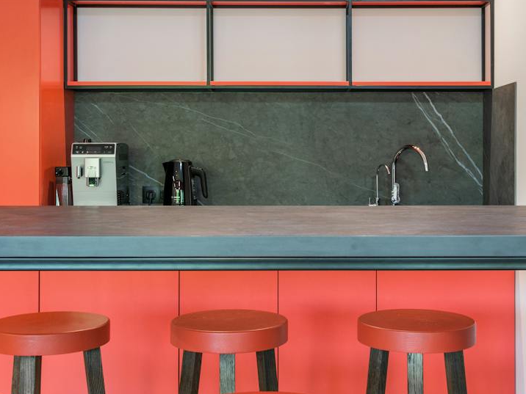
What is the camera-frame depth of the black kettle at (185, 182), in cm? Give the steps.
Edges: (185, 159), (185, 205)
Real span parallel to the image plane ≈ 22.9 cm
Span in pixels = 205 - 159 = 46 px
Focal length ≈ 710 px
Depth = focal length · real span / span in pixels = 710 · 22.9 / 46 = 353.5 cm
